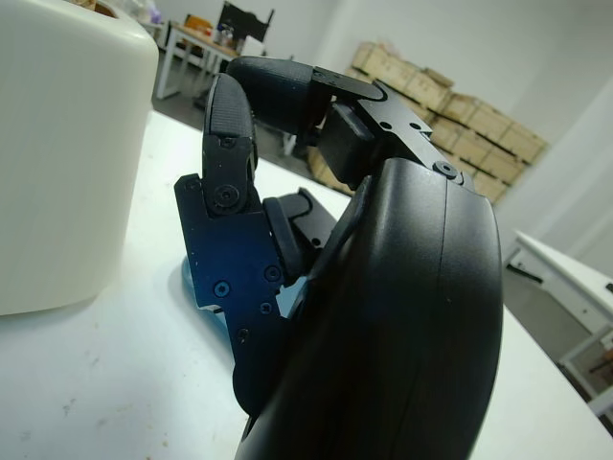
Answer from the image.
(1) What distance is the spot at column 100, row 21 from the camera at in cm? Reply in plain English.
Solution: Relative to the camera, the spot at column 100, row 21 sits at a depth of 12.1 centimeters.
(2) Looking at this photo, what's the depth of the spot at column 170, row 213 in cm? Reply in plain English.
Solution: From where the picture was taken, the spot at column 170, row 213 is about 33.6 centimeters away.
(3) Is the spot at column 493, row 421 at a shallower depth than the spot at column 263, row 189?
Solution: Yes.
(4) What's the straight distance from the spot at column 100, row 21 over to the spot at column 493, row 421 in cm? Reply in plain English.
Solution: The spot at column 100, row 21 and the spot at column 493, row 421 are 44.3 centimeters apart.
